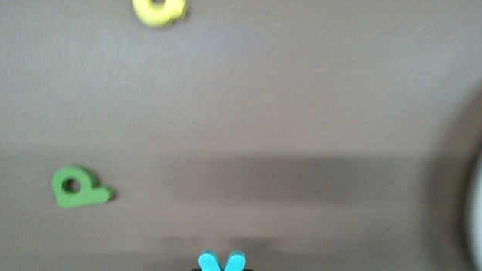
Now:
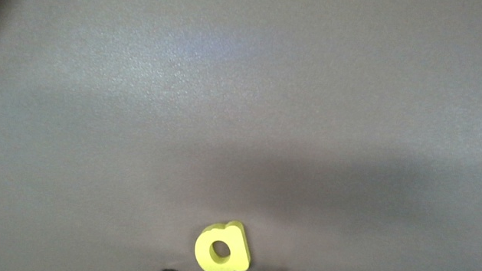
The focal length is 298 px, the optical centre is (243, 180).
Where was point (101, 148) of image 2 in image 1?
out of view
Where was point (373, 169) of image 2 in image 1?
out of view
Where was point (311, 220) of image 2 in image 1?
out of view
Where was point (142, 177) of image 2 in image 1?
out of view
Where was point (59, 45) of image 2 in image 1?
out of view
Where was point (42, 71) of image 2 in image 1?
out of view
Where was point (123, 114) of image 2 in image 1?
out of view
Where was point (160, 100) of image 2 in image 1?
out of view
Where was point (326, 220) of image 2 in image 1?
out of view
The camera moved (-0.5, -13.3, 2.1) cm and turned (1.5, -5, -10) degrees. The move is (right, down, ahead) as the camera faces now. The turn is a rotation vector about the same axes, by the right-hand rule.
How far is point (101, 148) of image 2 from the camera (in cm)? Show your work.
Same point in image 1: out of view, so can't triangulate
Depth by eye ~ 14.9 cm
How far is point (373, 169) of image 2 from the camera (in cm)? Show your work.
Same point in image 1: out of view, so can't triangulate
Depth by eye ~ 13.9 cm
